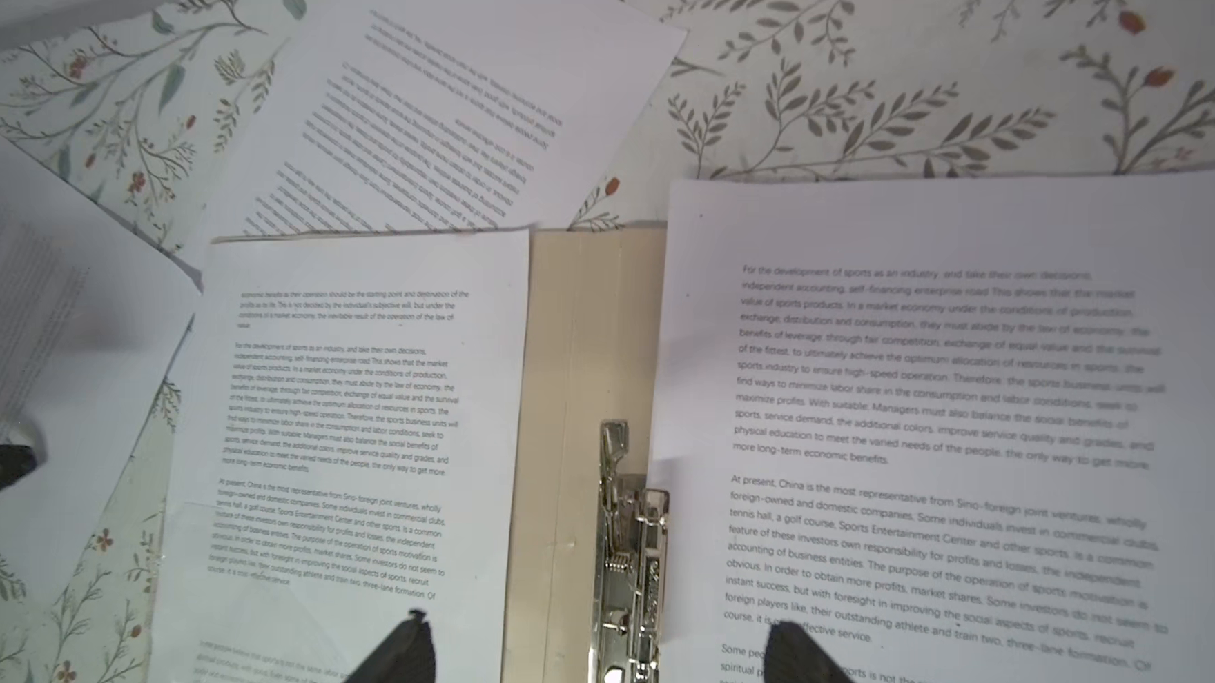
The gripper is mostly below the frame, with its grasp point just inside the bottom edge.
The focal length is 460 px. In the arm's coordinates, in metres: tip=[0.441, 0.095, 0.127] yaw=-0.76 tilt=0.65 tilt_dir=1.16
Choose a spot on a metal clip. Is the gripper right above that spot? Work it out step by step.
Metal clip: at (627, 555)
Where the gripper would land: (652, 557)
Error right in the picture ~ -0.014 m
Error up in the picture ~ -0.003 m
Picture right, in the arm's axes = (cos(yaw), sin(yaw)) = (cos(-0.76), sin(-0.76)) = (0.725, -0.689)
Picture up, in the arm's axes = (-sin(yaw), cos(yaw)) = (0.689, 0.725)
Move = error right * picture right + error up * picture up = -0.014 * (0.725, -0.689) + (-0.003) * (0.689, 0.725) = (-0.012, 0.007) m
Goal = tip + move = (0.441, 0.095) + (-0.012, 0.007) = (0.429, 0.102) m
Length of the move = sqrt((-0.012)**2 + 0.007**2) = 0.014 m
Lined up (within 0.02 m)? 0.014 < 0.02, so yes
